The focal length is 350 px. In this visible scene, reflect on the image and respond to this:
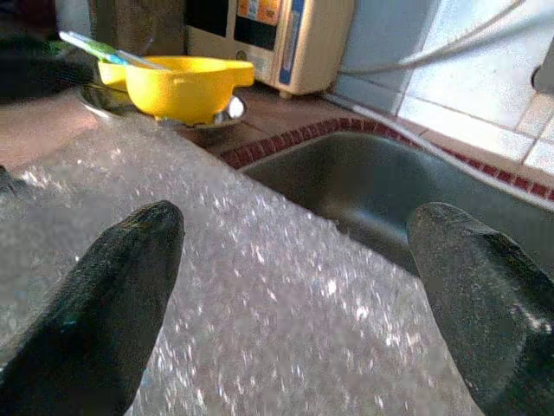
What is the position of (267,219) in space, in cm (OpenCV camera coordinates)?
(-0.6, 1.0, 19.2)

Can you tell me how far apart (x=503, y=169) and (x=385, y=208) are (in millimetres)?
156

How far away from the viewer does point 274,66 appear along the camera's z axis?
470 mm

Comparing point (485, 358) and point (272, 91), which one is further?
point (272, 91)

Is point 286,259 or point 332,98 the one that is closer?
point 286,259

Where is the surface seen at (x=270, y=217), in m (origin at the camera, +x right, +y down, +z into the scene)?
(-0.004, 0.009, 0.194)

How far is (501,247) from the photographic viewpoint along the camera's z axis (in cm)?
7.0

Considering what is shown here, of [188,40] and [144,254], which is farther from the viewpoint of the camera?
[188,40]

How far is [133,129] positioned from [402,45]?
43.4 centimetres

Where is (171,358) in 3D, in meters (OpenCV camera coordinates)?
(-0.039, 0.058, 0.128)

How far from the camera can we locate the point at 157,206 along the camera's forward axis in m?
0.090

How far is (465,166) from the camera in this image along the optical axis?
43.8cm

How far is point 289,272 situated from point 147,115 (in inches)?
9.62

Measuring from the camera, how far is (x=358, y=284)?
0.166m

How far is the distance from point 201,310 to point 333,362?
0.185 feet

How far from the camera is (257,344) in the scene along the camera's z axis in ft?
0.443

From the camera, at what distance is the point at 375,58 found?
0.547m

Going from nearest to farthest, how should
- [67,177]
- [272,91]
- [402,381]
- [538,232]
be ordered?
[402,381] < [67,177] < [538,232] < [272,91]

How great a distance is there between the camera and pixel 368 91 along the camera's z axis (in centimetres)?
57.1

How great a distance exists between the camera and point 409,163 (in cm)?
47.8

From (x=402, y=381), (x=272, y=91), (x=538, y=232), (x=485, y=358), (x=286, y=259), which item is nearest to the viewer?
(x=485, y=358)

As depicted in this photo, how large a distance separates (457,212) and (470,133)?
48.7cm
